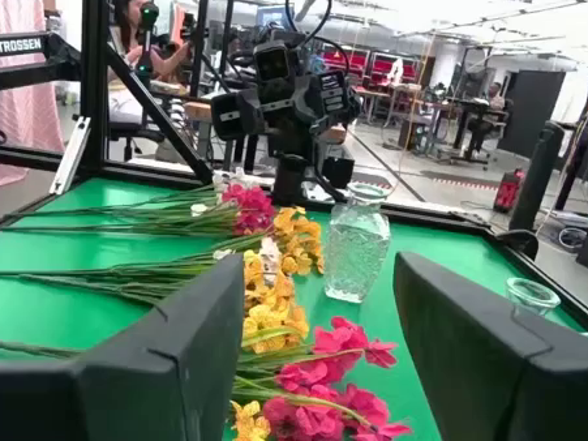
> To pick up the vase, how wide is it across? [millimetres]
approximately 66 mm
> Now find how far the vase @ (359, 244) is from the table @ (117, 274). [millimetres]
approximately 260 mm
> Check the length of the vase. [millimetres]
approximately 138 mm
> The table — depth? [millimetres]
approximately 446 mm
